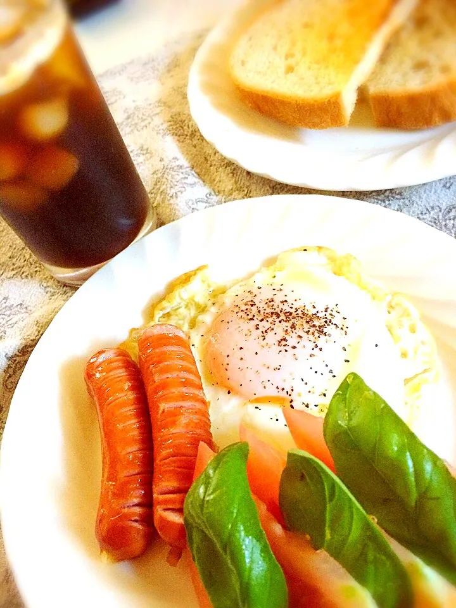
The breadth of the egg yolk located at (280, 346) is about 4.8 cm.
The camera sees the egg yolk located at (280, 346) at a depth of 34.3 cm.
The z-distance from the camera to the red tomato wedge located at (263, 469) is 29.8 cm.
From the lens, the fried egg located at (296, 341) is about 34.2 cm away.
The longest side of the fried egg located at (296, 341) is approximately 12.1 cm.
